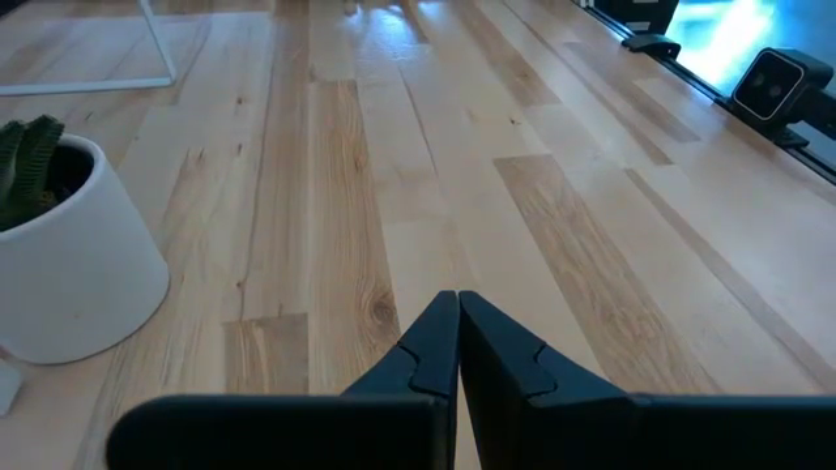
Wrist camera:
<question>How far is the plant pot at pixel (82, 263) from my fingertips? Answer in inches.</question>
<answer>6.3 in.</answer>
